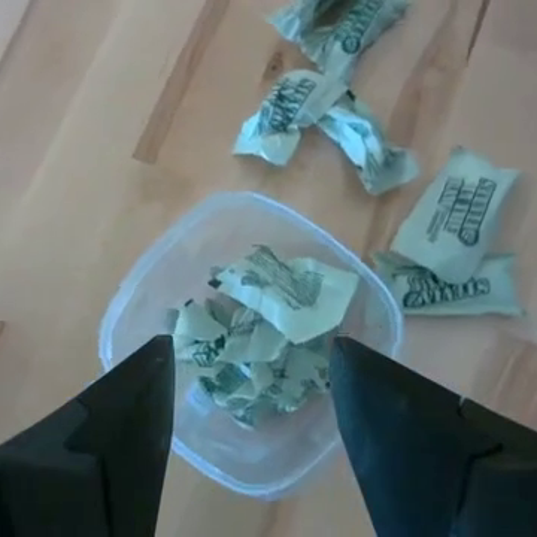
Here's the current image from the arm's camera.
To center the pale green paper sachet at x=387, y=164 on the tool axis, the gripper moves 64 mm to the right and 29 mm up.
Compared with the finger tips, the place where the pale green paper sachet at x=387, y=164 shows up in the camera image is higher.
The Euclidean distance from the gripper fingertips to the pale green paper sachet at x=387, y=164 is 130 mm.
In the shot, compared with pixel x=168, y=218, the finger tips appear lower.
